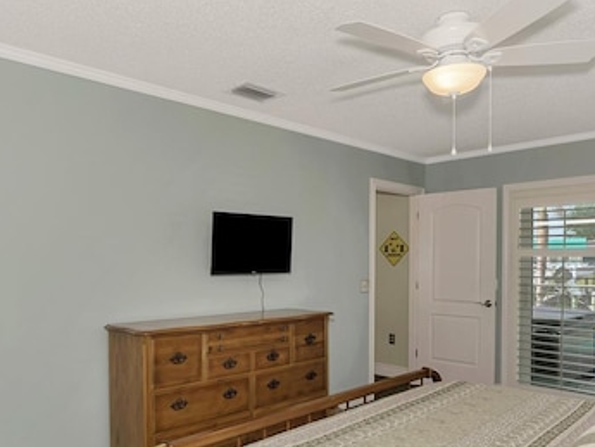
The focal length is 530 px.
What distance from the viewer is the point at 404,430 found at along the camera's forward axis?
2133 millimetres

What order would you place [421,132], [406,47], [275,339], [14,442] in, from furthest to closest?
[421,132] > [275,339] > [14,442] > [406,47]

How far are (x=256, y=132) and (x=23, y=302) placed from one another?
6.73ft

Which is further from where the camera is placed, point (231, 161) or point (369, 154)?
point (369, 154)

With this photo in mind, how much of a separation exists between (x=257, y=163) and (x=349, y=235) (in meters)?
1.22

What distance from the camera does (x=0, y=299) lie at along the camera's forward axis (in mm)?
2651

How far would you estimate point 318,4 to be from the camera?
7.55 feet

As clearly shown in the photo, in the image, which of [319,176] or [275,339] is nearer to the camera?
[275,339]

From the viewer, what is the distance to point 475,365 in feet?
16.4

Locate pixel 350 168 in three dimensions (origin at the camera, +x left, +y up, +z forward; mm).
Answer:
(-473, 489, 4803)

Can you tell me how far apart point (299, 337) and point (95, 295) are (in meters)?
1.42

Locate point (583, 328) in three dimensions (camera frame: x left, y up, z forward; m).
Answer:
(-2.41, -0.90, 4.53)

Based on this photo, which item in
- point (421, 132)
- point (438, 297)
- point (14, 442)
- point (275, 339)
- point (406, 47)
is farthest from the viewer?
point (438, 297)

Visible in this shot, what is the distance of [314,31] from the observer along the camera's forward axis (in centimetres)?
258

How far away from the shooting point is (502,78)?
3.29 meters

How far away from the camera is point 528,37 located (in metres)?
2.60

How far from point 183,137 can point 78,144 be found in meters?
0.74

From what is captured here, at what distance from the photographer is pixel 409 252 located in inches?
220

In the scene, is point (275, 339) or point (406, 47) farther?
point (275, 339)

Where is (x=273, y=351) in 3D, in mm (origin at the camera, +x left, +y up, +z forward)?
(168, -866, 3501)

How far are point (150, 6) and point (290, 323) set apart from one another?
7.17ft

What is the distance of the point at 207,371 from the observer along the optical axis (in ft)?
10.2

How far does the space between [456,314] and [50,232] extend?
12.6ft
